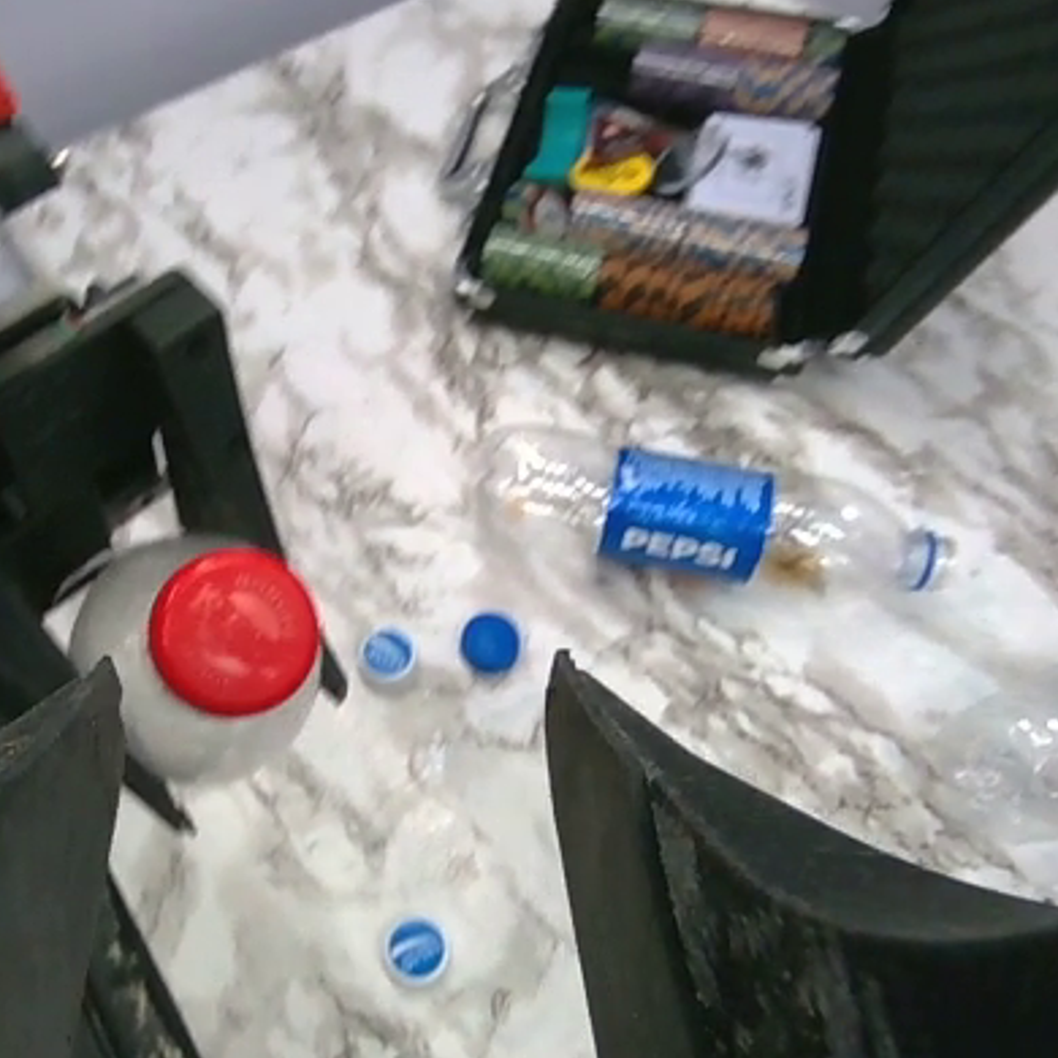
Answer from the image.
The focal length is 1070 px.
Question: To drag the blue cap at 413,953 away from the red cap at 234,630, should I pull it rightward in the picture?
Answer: yes

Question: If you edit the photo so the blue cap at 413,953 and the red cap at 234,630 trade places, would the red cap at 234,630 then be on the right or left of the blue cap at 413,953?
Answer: right

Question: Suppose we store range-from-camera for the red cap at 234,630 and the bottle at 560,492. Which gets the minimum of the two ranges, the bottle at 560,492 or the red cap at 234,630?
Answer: the red cap

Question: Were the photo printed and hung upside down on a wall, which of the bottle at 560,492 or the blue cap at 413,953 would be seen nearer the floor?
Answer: the bottle

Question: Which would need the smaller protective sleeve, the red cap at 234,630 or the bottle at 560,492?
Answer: the red cap

